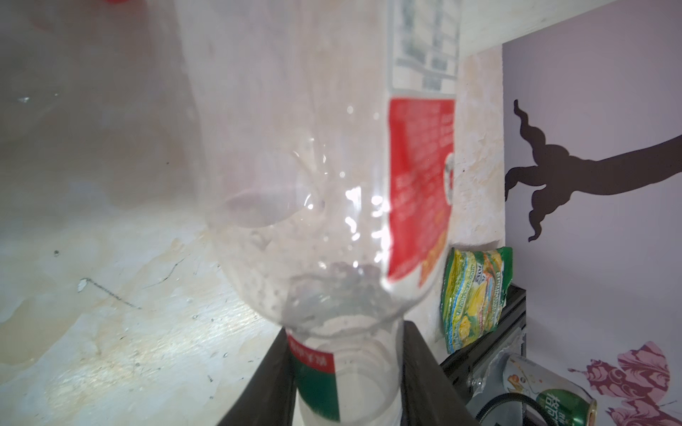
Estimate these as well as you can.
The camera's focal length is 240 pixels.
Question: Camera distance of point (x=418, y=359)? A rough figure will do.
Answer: approx. 7cm

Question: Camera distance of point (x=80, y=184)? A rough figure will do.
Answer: approx. 14cm

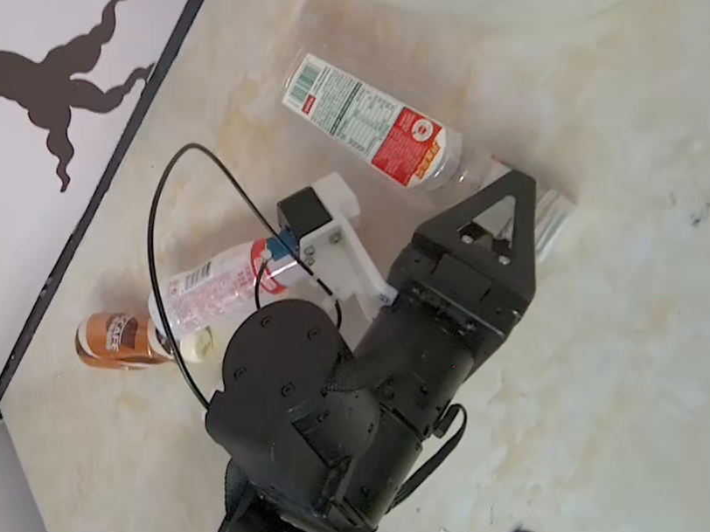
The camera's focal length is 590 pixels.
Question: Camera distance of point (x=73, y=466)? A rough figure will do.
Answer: approx. 75cm

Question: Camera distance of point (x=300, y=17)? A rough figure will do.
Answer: approx. 50cm

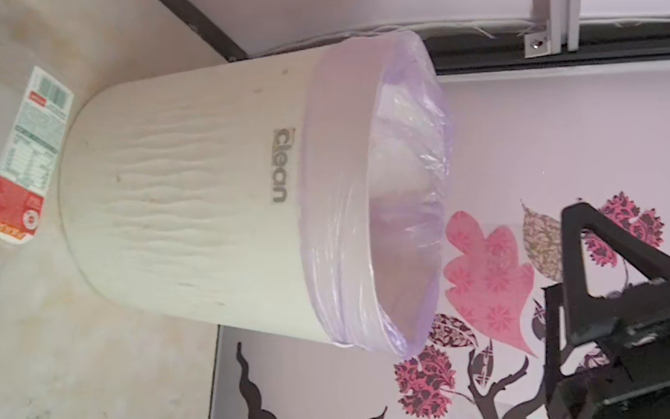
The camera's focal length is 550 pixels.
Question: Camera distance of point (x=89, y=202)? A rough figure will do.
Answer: approx. 48cm

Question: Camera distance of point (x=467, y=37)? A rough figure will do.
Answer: approx. 73cm

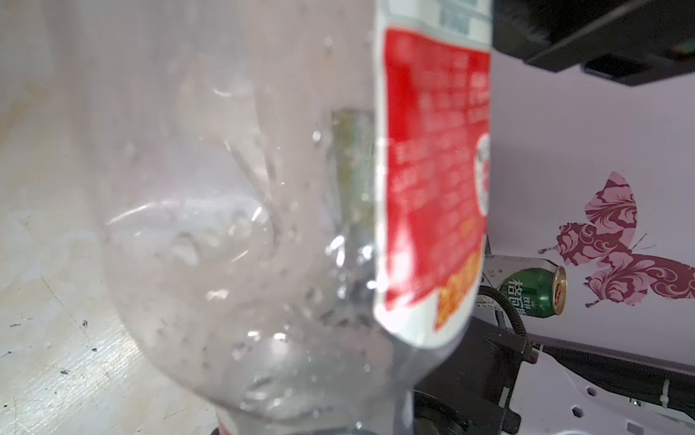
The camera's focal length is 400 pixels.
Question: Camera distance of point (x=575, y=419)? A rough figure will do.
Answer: approx. 25cm

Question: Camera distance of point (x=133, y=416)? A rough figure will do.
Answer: approx. 24cm

